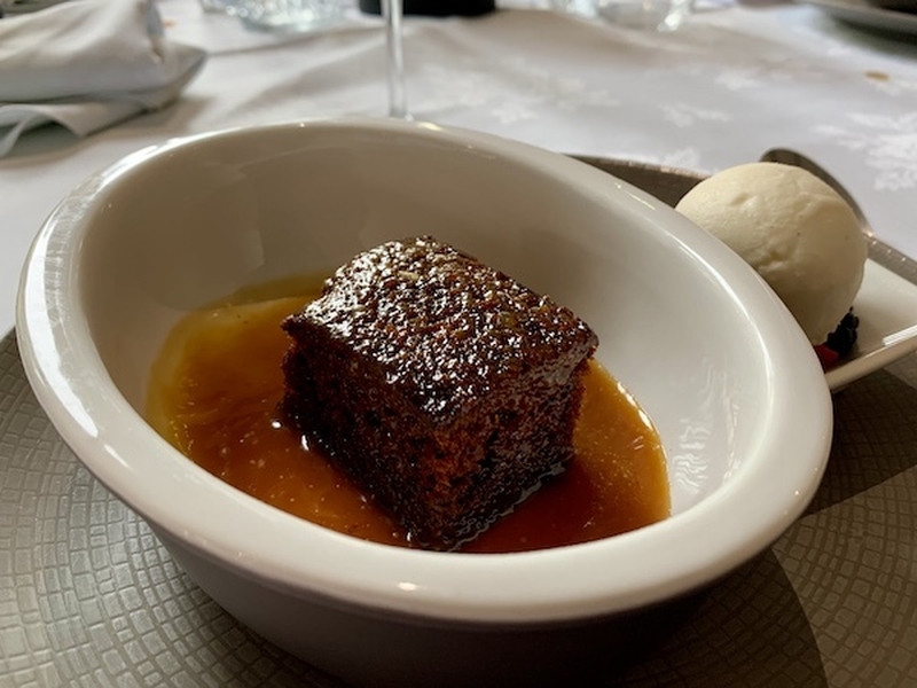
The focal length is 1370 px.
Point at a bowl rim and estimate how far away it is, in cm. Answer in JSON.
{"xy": [423, 570], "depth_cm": 23.3}
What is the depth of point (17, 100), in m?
0.47
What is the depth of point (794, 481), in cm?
25.4
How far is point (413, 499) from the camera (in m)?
0.31
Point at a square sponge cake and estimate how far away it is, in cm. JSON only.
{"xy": [437, 385], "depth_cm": 29.3}
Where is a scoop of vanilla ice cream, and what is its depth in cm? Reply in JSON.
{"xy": [786, 236], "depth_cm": 36.5}
